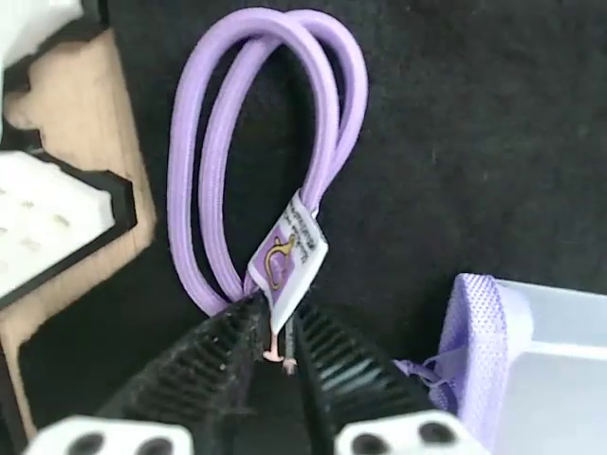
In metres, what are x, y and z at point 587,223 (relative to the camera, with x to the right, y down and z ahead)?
(0.086, 0.000, 0.128)

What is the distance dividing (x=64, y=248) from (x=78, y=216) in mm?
11

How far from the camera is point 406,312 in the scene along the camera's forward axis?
0.452 ft

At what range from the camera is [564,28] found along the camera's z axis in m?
0.110

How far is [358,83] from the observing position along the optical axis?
0.110 m

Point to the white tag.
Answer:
[289, 250]

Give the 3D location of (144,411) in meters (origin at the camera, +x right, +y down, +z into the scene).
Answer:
(-0.029, 0.036, 0.082)

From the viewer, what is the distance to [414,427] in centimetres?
7.5

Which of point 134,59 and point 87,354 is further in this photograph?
point 87,354

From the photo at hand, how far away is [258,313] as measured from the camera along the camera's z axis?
114mm

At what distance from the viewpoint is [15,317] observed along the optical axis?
0.138m

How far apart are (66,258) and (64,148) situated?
31mm

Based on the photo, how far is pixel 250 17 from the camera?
102mm

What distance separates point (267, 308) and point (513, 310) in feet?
0.231

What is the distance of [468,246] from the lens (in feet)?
0.428

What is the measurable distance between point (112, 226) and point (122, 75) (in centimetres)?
4.0
